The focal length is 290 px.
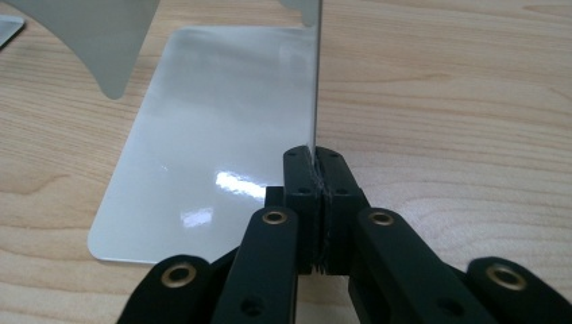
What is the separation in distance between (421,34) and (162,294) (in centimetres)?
17.4

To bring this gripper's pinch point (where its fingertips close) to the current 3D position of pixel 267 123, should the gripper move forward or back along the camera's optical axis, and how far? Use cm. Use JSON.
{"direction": "forward", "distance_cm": 1.8}

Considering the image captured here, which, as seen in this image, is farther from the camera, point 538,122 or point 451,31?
point 451,31

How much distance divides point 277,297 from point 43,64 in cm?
20.9

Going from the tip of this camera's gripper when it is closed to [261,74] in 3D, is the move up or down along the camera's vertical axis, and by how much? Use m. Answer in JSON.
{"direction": "up", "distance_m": 0.053}

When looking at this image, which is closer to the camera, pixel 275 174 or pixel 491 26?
pixel 275 174

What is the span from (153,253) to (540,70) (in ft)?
0.637

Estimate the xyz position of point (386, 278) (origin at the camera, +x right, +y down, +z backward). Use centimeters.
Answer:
(1.9, 2.2, -5.6)

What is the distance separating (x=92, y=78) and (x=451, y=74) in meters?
0.194

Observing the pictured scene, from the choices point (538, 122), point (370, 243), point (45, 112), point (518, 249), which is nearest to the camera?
point (370, 243)

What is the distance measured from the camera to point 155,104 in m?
0.152

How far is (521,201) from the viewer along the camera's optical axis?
0.111 m

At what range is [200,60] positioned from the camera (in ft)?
0.545

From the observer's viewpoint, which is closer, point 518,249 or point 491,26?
point 518,249

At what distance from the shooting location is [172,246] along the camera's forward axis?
0.322 ft

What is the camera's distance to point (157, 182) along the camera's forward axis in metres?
0.129

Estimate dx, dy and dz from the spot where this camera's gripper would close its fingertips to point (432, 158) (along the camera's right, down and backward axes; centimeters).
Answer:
(5.3, -0.8, -1.1)

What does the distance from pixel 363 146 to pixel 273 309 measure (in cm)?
9.4

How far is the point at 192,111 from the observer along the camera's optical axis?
0.148 meters

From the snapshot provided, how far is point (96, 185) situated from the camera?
0.130 metres

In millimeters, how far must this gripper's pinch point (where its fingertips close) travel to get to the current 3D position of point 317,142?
21

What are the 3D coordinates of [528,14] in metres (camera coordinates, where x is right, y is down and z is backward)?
(0.135, -0.082, -0.163)

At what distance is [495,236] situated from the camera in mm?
106

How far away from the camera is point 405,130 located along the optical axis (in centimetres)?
13.1

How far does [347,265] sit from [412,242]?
0.021 meters

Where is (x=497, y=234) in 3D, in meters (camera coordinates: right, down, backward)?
(0.077, 0.026, -0.106)

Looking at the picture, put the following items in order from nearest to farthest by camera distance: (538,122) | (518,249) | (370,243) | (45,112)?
(370,243), (518,249), (538,122), (45,112)
